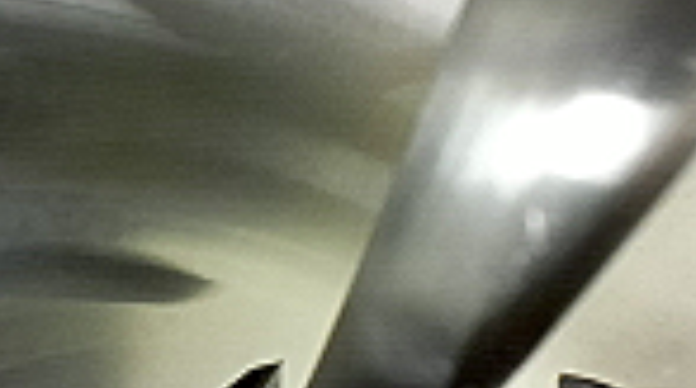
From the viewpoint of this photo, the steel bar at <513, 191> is 6.2 cm away.
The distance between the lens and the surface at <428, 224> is 7.0 cm.
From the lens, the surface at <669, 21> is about 5.1 cm away.
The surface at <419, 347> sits 8.0 cm from the camera.
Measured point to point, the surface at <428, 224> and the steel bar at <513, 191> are 1.5 cm apart.
